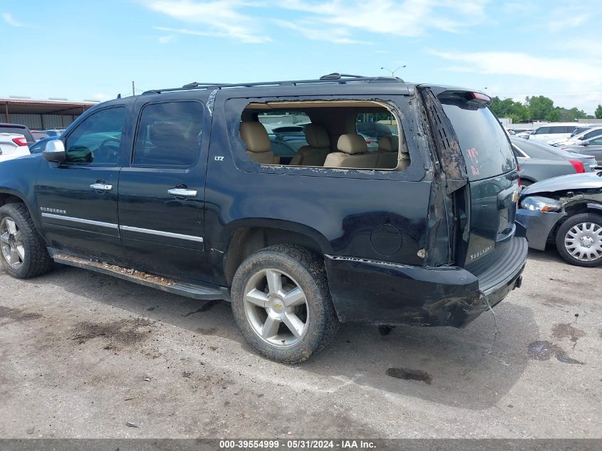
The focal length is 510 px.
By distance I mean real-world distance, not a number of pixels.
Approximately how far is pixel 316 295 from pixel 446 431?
114 cm

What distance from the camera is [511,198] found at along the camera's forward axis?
3855 millimetres

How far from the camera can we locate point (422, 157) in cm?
303

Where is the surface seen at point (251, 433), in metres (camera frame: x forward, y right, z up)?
(2.86, -0.28, -1.18)

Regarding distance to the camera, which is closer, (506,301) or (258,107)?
(258,107)

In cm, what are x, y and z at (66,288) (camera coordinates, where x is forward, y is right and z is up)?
(529, -245, -66)

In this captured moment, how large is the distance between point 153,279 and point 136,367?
911mm

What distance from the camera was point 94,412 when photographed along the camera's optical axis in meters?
3.07

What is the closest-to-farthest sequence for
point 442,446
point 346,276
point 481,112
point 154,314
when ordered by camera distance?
point 442,446 < point 346,276 < point 481,112 < point 154,314

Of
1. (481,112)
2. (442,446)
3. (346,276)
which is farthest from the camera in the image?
(481,112)

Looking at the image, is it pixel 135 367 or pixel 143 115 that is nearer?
pixel 135 367

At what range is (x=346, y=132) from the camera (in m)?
4.97

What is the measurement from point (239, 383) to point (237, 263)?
3.12 ft

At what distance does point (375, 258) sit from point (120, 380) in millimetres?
1918

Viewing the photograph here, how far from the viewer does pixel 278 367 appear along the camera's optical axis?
3654 mm

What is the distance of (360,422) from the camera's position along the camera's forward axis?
2969mm

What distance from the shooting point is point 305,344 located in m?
3.53

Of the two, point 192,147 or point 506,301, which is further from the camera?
point 506,301

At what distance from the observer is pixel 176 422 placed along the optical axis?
117 inches

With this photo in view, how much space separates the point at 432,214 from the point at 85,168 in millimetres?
3263

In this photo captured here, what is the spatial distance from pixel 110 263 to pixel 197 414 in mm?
2141

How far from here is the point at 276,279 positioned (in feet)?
11.9

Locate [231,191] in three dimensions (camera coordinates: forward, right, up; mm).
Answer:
(3686, -508, 249)
